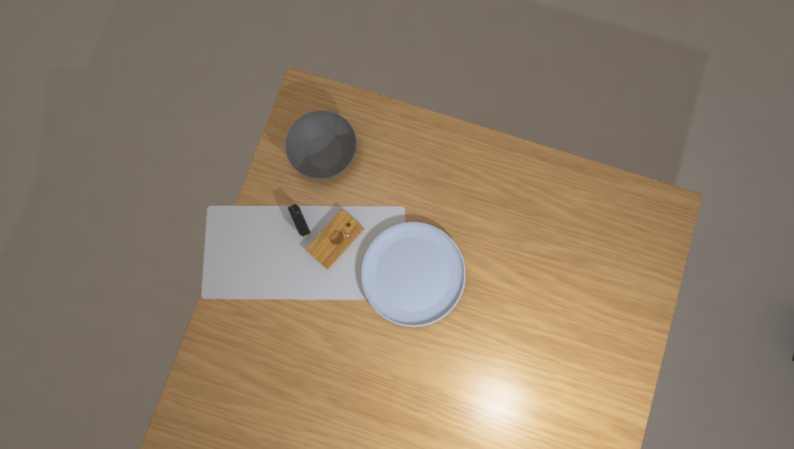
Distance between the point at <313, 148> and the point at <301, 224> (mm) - 190 mm
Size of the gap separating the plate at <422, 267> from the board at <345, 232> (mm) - 37 mm
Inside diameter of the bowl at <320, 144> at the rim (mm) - 158 mm
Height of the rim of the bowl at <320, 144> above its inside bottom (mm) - 53 mm
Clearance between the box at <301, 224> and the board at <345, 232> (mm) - 20 mm
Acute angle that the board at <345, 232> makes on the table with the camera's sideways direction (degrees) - 49°
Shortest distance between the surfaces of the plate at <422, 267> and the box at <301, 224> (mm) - 137 mm
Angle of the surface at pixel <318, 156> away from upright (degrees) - 90°
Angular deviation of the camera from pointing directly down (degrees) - 9°
